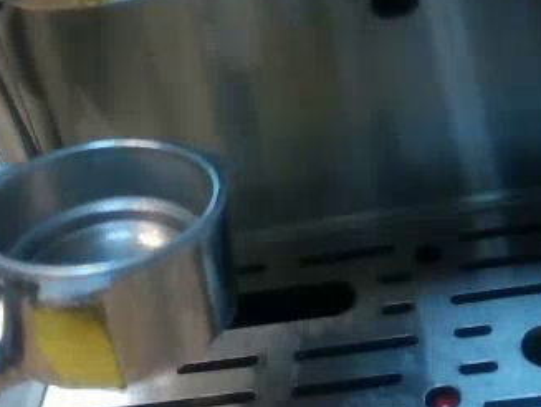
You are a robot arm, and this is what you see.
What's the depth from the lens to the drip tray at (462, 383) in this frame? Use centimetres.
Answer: It's 32.2cm away.
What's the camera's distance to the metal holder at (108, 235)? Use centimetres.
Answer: Its depth is about 26.0cm.
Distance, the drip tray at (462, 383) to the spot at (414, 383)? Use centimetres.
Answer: Around 1.5cm, point to point.
